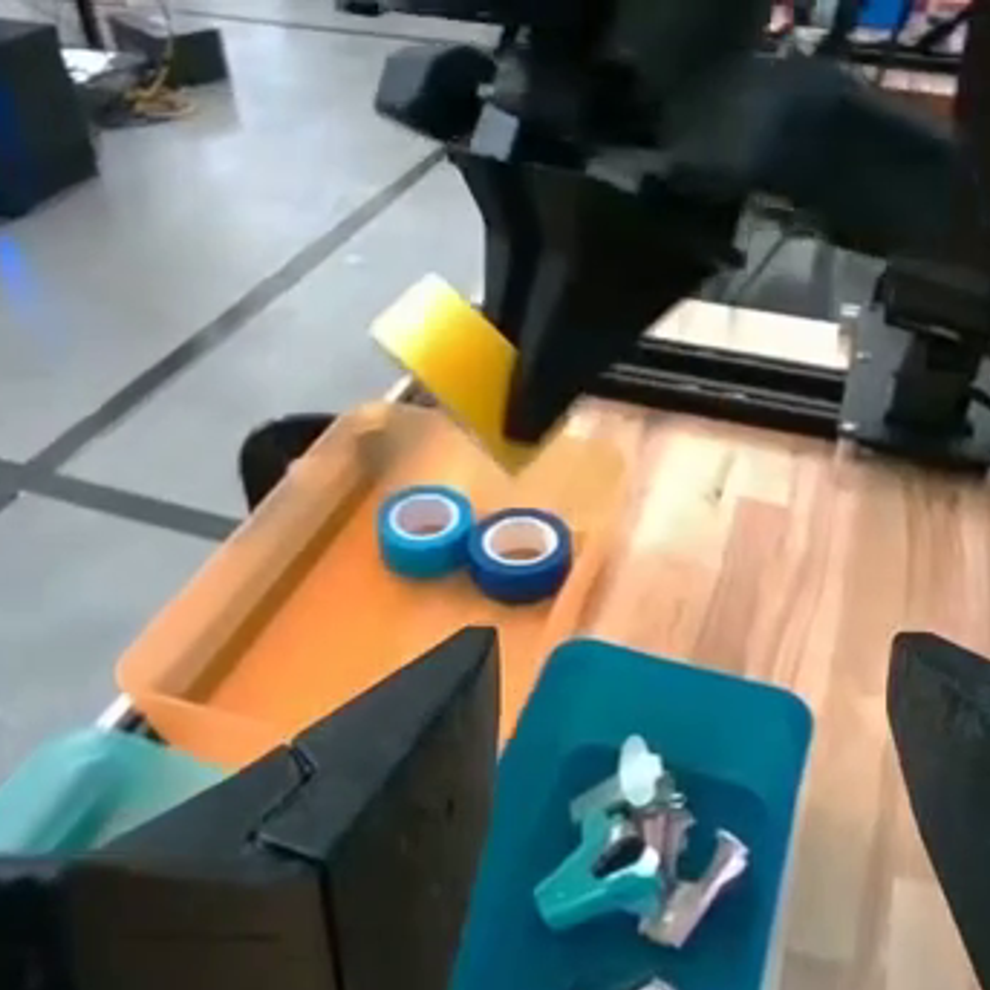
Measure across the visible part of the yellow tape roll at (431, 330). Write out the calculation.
Physical size ≈ 2.5 cm
Edges: (440, 402), (503, 339)
Apparent size = √((503 − 440)² + (402 − 339)²) = 89 px
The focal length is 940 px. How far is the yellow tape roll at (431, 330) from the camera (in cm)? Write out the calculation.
Depth = focal length × physical size / apparent size = 940 × 2.5 / 89 = 26.4 cm
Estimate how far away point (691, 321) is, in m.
0.822
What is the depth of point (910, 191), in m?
0.192
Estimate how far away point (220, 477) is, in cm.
201.8
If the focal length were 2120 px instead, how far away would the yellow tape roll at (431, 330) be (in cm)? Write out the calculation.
Depth = focal length × physical size / apparent size = 2120 × 2.5 / 89 = 59.6 cm
